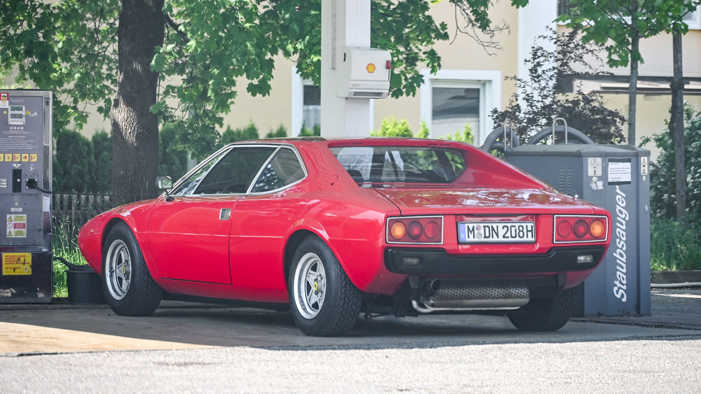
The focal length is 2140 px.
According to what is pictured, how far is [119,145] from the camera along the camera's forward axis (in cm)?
2783

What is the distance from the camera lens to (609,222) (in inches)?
542

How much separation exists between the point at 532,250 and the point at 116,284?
5.14 meters

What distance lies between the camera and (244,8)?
26.3 meters

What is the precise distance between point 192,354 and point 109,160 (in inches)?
949

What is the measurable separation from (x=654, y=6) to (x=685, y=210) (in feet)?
9.47

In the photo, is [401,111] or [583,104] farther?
[401,111]

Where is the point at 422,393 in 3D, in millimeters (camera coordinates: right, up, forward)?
(327, -892, 9734)

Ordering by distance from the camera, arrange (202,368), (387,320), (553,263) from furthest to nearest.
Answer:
(387,320) → (553,263) → (202,368)

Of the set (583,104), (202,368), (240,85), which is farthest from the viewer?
(240,85)

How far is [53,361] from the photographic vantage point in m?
11.4

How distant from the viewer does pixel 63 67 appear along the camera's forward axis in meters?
33.1

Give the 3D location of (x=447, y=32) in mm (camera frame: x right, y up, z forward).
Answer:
(1585, 2678, 34875)

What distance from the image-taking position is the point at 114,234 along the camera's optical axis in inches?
672

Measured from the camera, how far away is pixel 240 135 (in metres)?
36.6

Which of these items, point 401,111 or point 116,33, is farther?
point 401,111

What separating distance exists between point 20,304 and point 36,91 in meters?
1.85

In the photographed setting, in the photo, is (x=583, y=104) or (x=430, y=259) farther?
(x=583, y=104)

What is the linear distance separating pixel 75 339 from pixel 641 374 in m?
4.14

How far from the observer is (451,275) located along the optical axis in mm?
12836

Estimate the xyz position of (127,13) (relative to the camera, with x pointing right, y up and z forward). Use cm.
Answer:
(-290, 239, 2786)

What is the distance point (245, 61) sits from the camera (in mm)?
26016

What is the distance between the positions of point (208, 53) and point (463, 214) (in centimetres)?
1419
